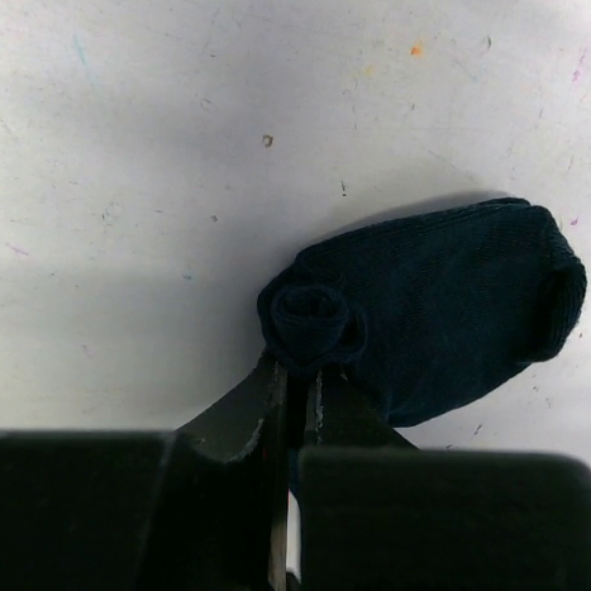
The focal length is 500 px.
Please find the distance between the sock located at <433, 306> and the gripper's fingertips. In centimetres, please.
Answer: 4.2
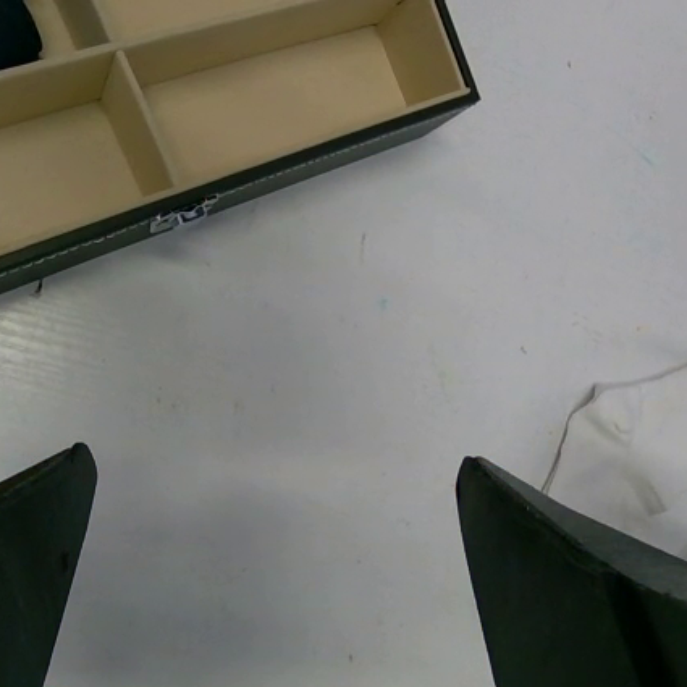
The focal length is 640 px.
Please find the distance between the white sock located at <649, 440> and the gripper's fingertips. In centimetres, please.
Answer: 38.0
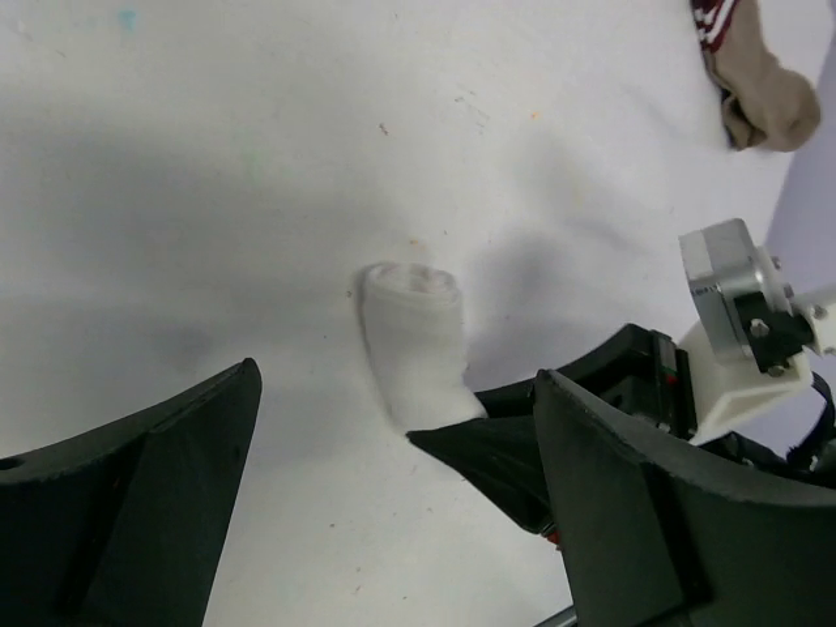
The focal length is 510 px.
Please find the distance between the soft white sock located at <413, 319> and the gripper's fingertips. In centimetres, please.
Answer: 9.8
